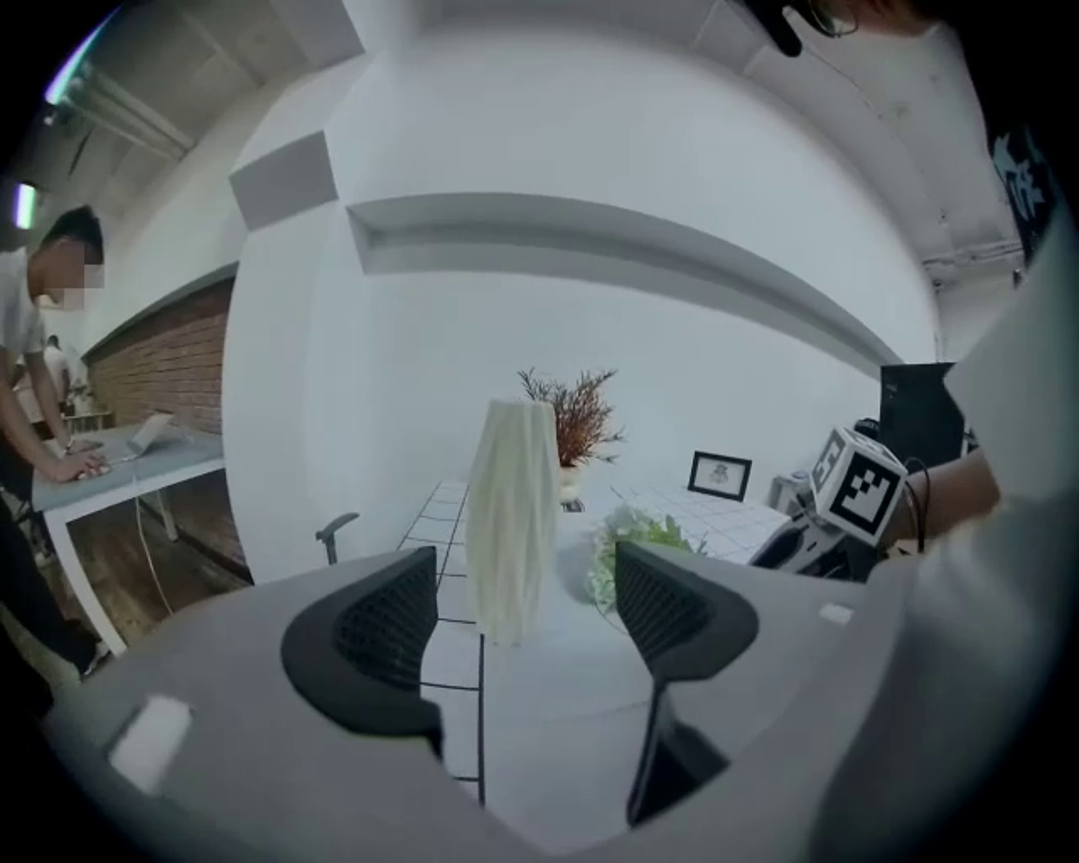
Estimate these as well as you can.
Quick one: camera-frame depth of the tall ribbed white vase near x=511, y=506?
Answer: approx. 159 mm
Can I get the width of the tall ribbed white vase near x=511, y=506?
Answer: approx. 63 mm
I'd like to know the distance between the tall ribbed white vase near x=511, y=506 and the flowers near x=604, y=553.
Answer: approx. 163 mm
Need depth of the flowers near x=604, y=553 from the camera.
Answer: approx. 260 mm
